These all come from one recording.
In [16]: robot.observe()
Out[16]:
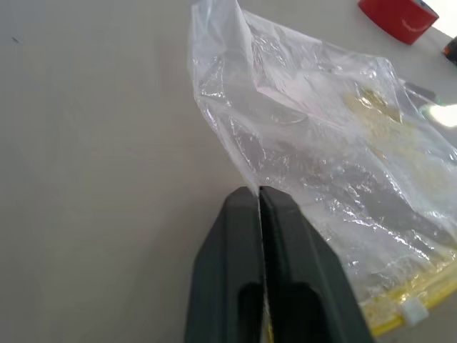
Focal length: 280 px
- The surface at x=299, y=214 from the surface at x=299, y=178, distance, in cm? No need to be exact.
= 5
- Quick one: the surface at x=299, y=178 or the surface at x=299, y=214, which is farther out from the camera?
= surface at x=299, y=178
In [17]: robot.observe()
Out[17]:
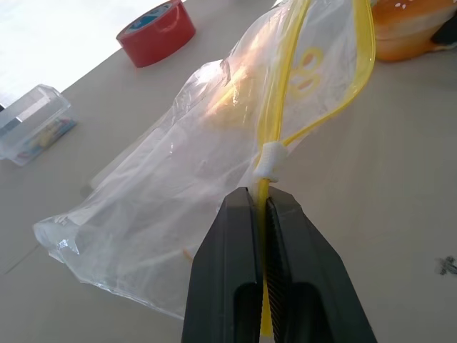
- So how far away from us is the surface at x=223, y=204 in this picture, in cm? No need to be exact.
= 8
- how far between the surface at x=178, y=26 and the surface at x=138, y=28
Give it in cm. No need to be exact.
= 7
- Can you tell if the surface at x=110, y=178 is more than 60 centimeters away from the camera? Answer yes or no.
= no
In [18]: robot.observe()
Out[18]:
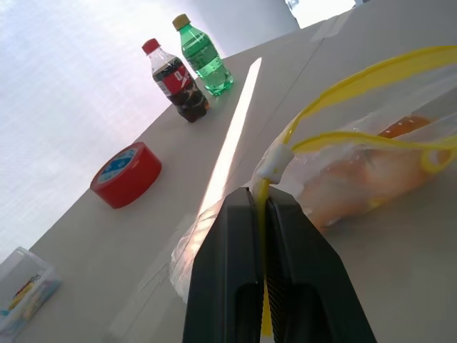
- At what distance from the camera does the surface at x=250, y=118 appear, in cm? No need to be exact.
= 42
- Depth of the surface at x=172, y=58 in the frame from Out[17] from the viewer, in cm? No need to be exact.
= 47
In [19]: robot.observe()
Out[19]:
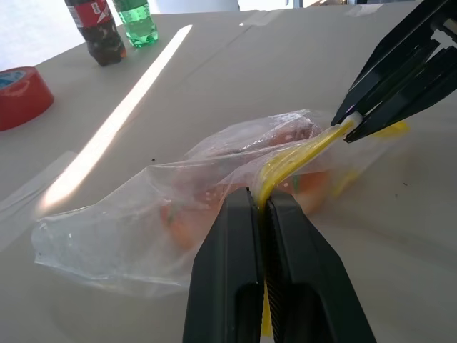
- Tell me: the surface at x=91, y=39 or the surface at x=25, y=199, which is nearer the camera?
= surface at x=25, y=199
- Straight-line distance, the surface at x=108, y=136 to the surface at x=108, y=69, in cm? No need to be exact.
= 26
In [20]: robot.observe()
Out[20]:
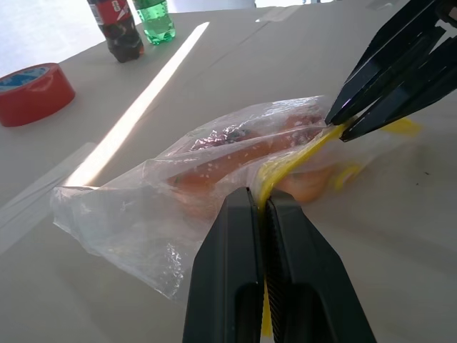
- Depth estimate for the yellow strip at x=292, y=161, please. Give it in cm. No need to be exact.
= 10
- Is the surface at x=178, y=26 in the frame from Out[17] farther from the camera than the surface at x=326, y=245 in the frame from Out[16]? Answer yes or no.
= yes
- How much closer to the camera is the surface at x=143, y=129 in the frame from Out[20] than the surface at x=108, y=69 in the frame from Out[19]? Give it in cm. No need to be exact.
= 20
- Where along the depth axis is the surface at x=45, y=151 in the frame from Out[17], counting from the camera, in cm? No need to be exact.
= 43
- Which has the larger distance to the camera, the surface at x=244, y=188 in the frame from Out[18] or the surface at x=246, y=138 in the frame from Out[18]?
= surface at x=246, y=138 in the frame from Out[18]
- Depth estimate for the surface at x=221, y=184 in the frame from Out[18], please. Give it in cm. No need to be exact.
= 34
